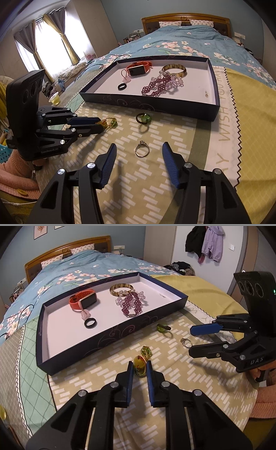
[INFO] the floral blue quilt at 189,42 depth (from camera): 63.6 centimeters
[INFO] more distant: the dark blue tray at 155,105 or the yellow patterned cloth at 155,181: the dark blue tray
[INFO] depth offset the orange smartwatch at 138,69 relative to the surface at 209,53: -25.3 centimeters
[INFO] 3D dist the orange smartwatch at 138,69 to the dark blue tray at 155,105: 14.7 centimeters
